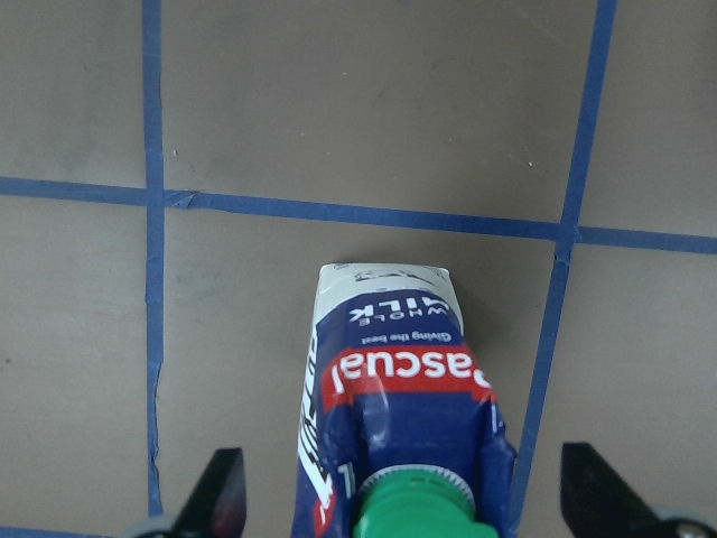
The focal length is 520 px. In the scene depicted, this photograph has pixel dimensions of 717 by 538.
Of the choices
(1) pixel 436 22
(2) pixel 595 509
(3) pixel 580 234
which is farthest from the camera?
(3) pixel 580 234

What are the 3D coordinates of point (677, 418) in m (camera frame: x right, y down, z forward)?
(0.199, 0.094, 0.327)

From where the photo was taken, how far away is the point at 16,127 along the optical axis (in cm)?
28.9

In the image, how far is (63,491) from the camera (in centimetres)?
34.7

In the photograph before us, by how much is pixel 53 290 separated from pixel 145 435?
107 mm

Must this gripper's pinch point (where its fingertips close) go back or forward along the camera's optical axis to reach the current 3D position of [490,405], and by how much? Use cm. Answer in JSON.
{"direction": "back", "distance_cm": 2.2}

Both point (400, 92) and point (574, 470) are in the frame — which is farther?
point (400, 92)

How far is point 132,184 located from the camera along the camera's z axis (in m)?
0.296

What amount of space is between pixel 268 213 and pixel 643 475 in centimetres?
29.1

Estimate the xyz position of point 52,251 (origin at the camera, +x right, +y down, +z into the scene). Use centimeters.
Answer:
(-18.2, -1.0, 30.6)

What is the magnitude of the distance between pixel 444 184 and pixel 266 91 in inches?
4.34

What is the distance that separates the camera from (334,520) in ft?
0.420

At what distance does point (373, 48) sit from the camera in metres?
0.276

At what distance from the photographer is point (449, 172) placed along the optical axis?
0.956 feet

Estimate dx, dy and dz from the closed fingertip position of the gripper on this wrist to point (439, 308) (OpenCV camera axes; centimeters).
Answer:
(1.4, -4.5, 0.9)

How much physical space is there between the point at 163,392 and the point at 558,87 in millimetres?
293

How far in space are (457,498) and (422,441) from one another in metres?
0.016

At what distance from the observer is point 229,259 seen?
306 mm

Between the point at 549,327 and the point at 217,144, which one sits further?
the point at 549,327

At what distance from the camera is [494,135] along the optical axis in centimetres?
28.6

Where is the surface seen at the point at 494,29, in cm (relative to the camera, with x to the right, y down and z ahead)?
(7.0, -12.6, 27.3)

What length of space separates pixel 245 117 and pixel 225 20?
0.163 feet

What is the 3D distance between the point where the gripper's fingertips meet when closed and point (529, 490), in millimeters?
223

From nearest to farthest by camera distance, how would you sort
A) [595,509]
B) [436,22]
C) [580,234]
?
[595,509]
[436,22]
[580,234]

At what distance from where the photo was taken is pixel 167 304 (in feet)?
1.028

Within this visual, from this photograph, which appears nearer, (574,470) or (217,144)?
(574,470)

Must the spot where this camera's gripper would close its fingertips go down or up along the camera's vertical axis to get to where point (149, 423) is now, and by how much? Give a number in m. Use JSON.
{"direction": "down", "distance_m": 0.041}
